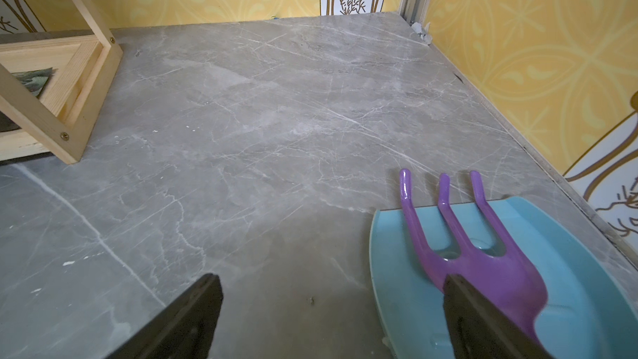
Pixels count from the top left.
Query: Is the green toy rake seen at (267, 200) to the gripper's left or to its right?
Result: I don't see any green toy rake in this image.
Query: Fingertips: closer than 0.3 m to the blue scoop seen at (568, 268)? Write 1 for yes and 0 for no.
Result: 1
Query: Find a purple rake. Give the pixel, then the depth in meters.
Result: (477, 260), 0.15 m
